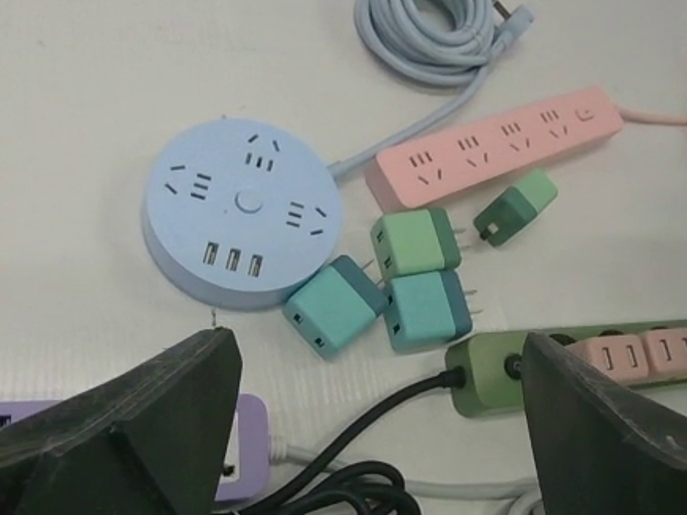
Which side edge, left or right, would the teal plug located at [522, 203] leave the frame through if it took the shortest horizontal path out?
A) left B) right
B
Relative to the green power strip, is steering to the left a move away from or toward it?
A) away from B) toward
A
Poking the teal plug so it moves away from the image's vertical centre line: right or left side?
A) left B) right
A
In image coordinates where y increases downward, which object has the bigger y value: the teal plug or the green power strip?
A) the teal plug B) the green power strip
B
